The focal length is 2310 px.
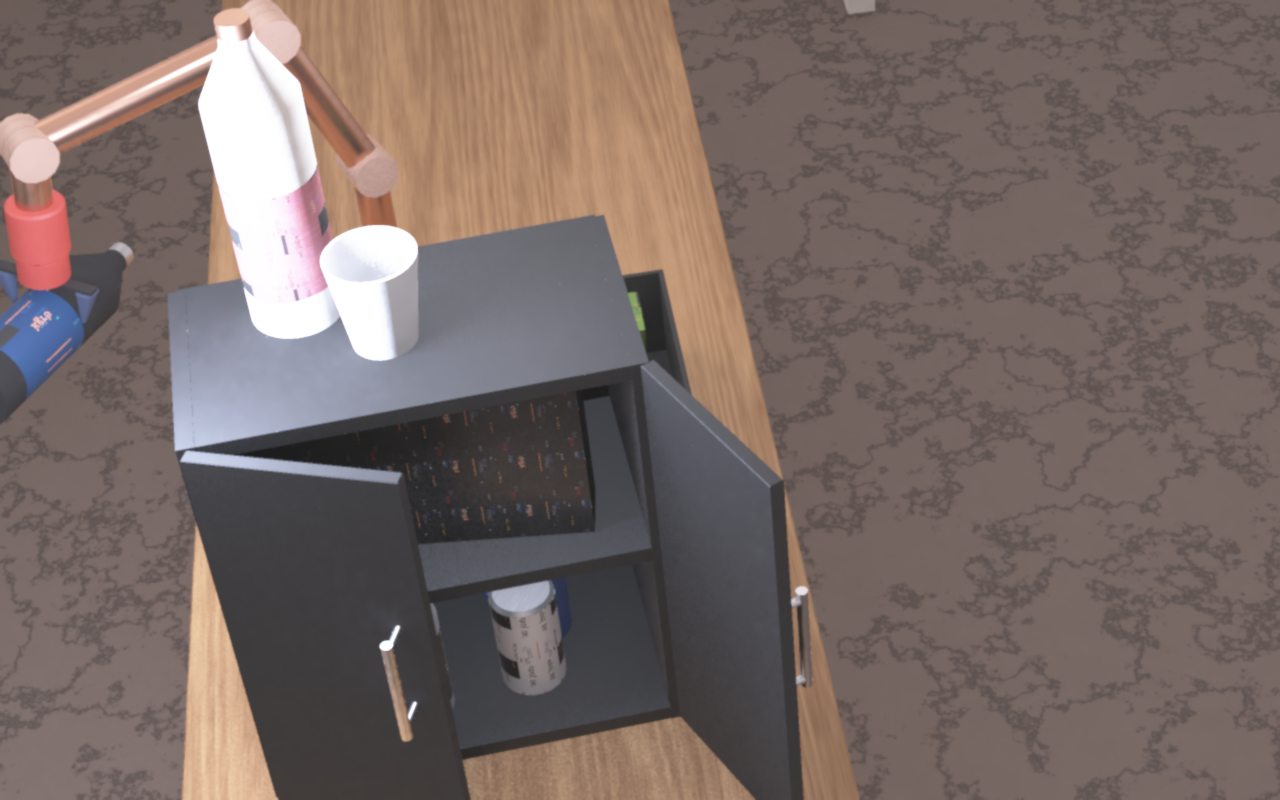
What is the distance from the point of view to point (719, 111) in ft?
14.297

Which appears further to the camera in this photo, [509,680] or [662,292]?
[662,292]

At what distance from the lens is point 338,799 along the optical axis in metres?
2.262

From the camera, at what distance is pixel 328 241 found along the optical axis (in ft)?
6.829

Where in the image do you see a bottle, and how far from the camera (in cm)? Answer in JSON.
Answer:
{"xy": [55, 325], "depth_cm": 263.3}

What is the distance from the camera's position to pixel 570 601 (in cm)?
245.4

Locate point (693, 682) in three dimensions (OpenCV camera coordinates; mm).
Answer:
(52, 276, 2260)

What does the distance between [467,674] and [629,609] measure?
7.29 inches

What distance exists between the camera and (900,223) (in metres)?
4.042

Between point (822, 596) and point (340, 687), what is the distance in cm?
134.1

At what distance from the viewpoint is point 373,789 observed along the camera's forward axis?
88.10 inches

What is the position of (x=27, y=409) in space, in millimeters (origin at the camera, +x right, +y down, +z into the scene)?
(-1022, 16, 3860)

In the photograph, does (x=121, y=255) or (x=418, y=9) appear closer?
(x=121, y=255)

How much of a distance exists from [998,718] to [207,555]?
4.717ft

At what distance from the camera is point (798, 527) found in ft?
11.437

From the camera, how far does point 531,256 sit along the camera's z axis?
2.173 m

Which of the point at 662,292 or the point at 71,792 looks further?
the point at 71,792

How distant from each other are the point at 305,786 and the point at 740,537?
0.552 meters
